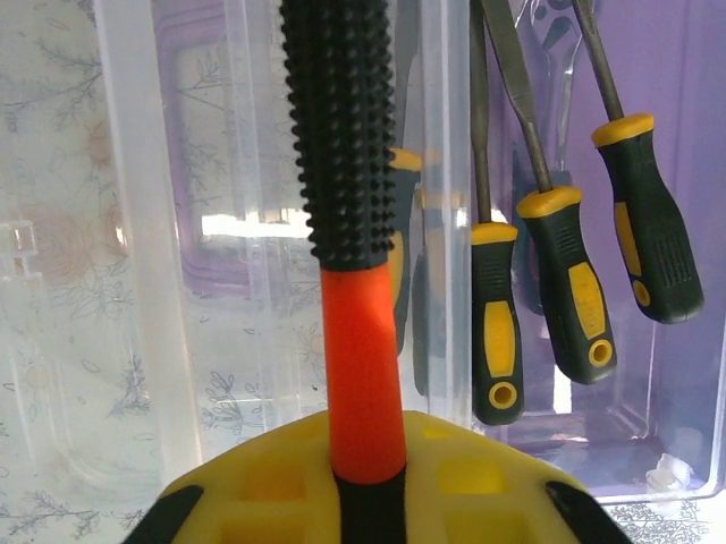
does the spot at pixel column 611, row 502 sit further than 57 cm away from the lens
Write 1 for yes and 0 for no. 0
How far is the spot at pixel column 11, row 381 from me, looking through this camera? 21.6 cm, roughly.
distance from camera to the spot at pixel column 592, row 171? The spot at pixel column 592, row 171 sits about 20.2 cm away.
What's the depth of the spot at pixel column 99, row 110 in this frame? The camera is 19.6 cm from the spot at pixel column 99, row 110.
